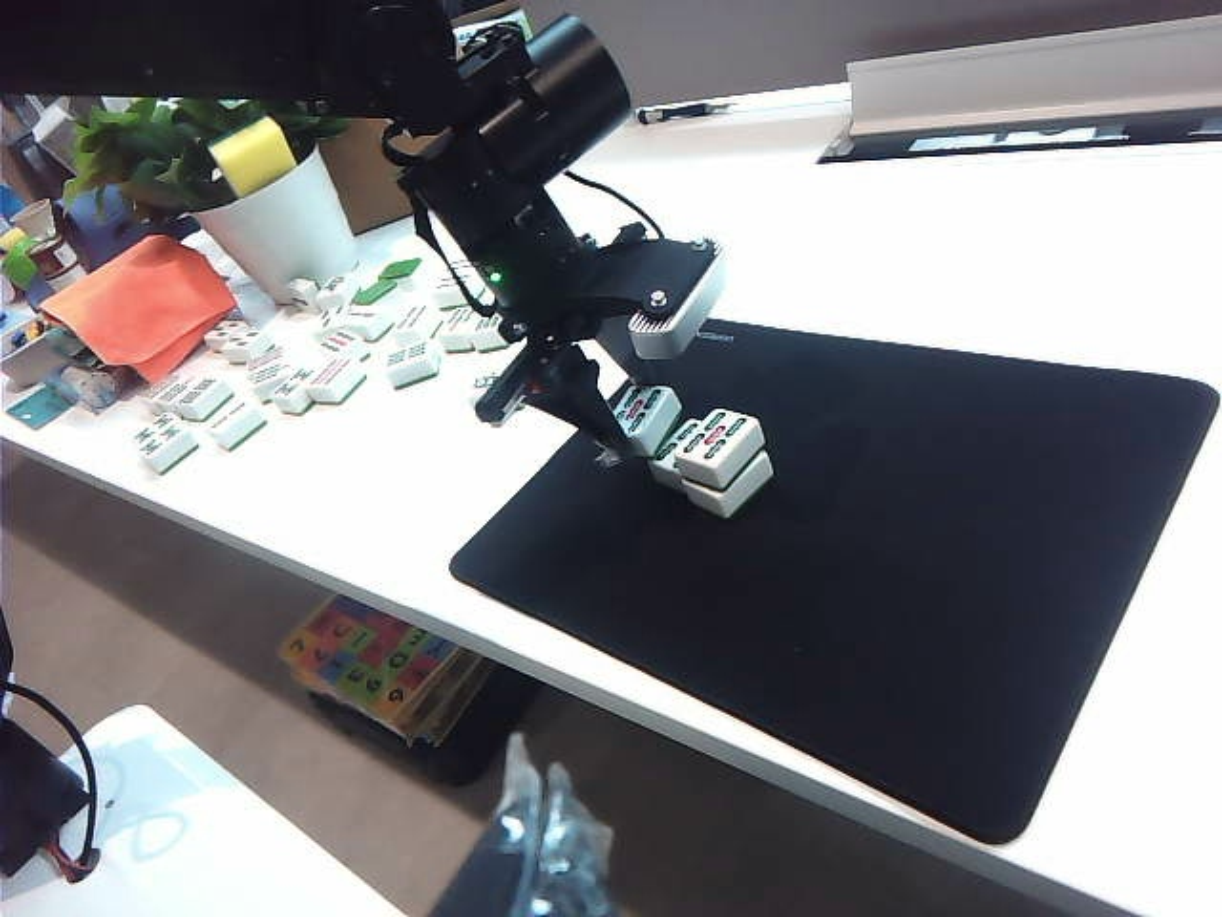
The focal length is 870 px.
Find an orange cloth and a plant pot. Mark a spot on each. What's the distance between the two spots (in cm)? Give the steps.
Orange cloth: pixel (144, 298), depth: about 93.9 cm
Plant pot: pixel (298, 218), depth: about 92.8 cm
Difference across the image: about 18.9 cm
Depth difference = 93.9 - 92.8 = 1.1 cm
Total distance = sqrt(difference across the image^2 + depth difference^2) = sqrt(18.9^2 + 1.1^2) = 18.9 cm
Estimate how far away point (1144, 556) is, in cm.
40.1
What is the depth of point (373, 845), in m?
1.306
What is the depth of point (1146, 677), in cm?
36.2
